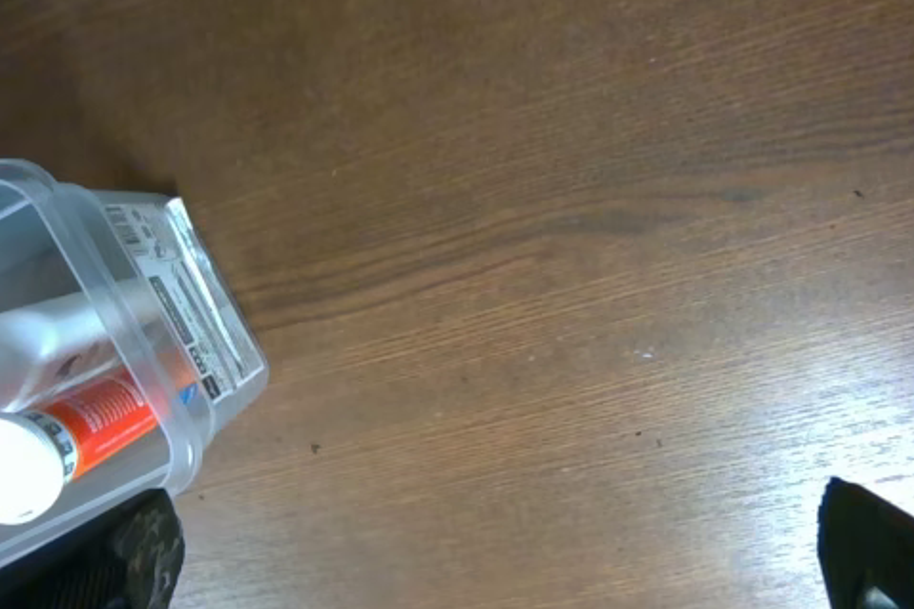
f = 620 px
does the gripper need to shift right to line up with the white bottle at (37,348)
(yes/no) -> No
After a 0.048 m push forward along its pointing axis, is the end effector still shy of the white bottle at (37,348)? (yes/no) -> Yes
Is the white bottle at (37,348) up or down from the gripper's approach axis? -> Down
